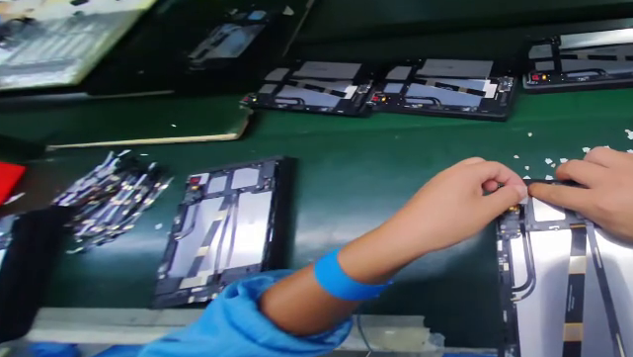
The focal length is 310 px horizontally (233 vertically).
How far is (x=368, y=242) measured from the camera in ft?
0.873

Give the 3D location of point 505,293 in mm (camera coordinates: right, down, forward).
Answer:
(139, 132, 242)

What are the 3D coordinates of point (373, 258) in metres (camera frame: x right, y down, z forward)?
(0.038, 0.079, 0.260)

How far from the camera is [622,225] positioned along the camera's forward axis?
0.531ft

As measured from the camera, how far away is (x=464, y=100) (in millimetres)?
468

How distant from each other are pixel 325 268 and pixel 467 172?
0.456ft

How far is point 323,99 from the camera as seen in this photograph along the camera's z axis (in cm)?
63.6

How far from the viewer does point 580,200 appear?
186 millimetres

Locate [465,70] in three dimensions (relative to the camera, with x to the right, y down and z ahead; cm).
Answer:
(21.7, -24.2, 49.1)

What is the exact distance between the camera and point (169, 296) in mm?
621

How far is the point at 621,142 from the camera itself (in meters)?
0.309

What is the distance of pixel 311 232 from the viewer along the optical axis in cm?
55.9

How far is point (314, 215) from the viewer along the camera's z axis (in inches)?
22.27
